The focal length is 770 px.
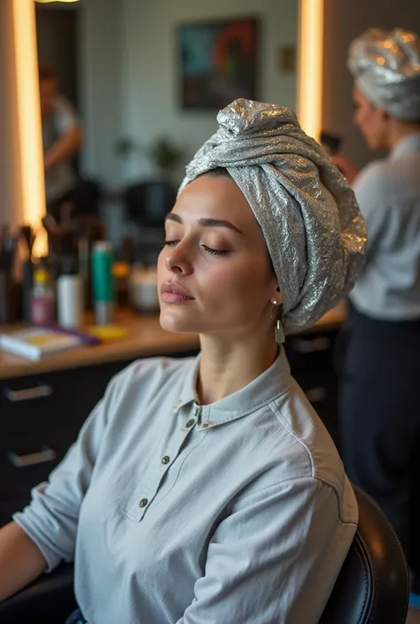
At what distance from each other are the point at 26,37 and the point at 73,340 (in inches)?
34.1

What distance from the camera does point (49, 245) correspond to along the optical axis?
81.0 inches

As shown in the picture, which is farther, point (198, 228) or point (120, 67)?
point (120, 67)

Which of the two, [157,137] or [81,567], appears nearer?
[81,567]

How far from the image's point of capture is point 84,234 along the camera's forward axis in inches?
82.9

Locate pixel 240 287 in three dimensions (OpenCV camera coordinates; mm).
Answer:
(39, -32, 992)

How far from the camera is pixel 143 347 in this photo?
1.85 metres

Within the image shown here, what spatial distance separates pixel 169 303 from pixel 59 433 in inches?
35.3

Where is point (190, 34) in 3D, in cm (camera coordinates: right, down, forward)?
(-6, -83, 232)

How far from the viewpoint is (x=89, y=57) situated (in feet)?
6.98

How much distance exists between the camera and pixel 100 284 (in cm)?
203

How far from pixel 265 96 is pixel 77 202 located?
73cm

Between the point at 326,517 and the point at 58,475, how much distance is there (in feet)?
1.62

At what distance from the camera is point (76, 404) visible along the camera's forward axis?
5.92ft

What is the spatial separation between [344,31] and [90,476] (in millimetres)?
1967

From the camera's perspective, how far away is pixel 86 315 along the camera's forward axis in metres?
2.11

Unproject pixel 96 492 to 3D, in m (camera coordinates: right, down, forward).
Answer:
(-0.17, 0.26, 1.12)

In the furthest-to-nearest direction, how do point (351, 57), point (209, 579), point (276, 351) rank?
point (351, 57), point (276, 351), point (209, 579)

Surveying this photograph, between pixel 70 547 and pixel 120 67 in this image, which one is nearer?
pixel 70 547

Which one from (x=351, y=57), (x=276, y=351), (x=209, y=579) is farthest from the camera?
(x=351, y=57)

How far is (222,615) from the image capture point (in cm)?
89

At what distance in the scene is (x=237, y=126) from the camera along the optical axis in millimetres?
981

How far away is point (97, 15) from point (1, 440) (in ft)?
3.88
